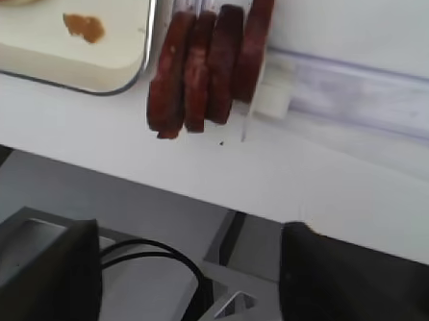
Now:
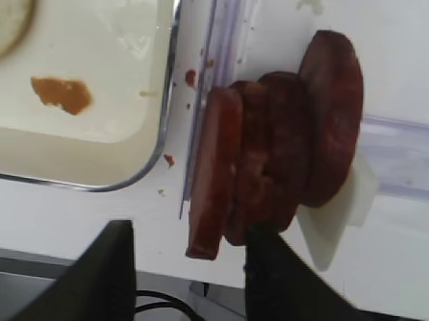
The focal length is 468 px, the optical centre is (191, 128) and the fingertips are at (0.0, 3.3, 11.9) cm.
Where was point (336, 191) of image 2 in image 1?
[255, 85]
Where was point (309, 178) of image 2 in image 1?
[233, 69]
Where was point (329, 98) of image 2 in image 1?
[250, 13]
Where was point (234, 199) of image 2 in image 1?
[181, 82]
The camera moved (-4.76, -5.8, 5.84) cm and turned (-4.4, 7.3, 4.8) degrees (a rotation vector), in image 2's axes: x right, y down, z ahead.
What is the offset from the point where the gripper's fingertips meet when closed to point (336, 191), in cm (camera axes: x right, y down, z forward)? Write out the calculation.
In image 1: (255, 85)
Lens distortion: small
Corrected for the turn = (255, 85) rotated by (4.4, -7.3, -4.8) degrees = (190, 46)
Shift in x = 190 - 336 = -146 px
Pixels from centre = 190 - 191 = -1 px
Depth = (focal length * move right - pixels from centre * move ahead) / shift = (468 * (-4.76) - (-1) * 5.84) / (-146) = (-2227.68 - (-5.84)) / (-146) = -2221.84 / (-146) = 15.2 cm
Right of the camera = (x - centre x) * depth / focal length = (336 - 191) * 15.2 / 468 = 4.7 cm
Down from the camera = (y - centre y) * depth / focal length = (191 - 128) * 15.2 / 468 = 2.0 cm
Offset = (right, down, depth) - fingertips = (4.7, 2.0, 15.2) - (0.0, 3.3, 11.9) = (4.7, -1.3, 3.3) cm
Would the fingertips close on that exact spot? no
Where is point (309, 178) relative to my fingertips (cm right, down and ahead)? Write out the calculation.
In image 1: (233, 69)
Lens distortion: small
Corrected for the turn = (233, 69) rotated by (4.4, -7.3, -4.8) degrees = (167, 31)
Shift in y = 31 - 178 = -147 px
Pixels from centre = 31 - 128 = -97 px
Depth = (focal length * move down - pixels from centre * move ahead) / shift = (468 * (-5.8) - (-97) * 5.84) / (-147) = (-2714.4 - (-566.48)) / (-147) = -2147.92 / (-147) = 14.6 cm
Right of the camera = (x - centre x) * depth / focal length = (309 - 191) * 14.6 / 468 = 3.7 cm
Down from the camera = (y - centre y) * depth / focal length = (178 - 128) * 14.6 / 468 = 1.6 cm
Offset = (right, down, depth) - fingertips = (3.7, 1.6, 14.6) - (0.0, 3.3, 11.9) = (3.7, -1.7, 2.7) cm
Would the fingertips close on that exact spot? no
